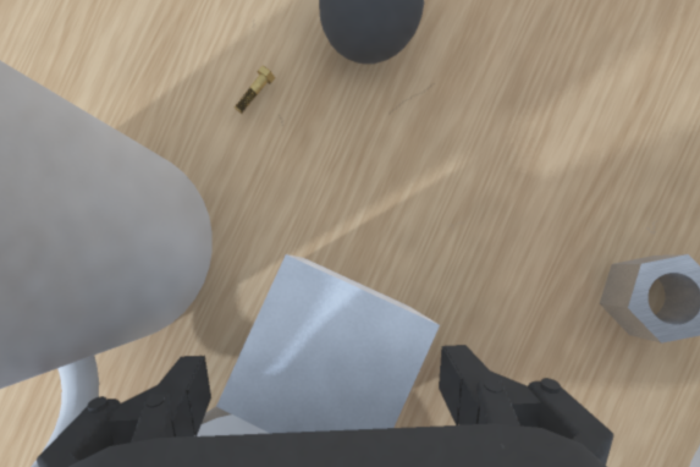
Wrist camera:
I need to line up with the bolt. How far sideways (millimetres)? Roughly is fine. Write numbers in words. left: twenty-five millimetres
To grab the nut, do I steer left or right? right
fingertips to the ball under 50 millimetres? no
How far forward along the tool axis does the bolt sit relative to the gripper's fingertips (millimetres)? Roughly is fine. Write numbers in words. forty-five millimetres
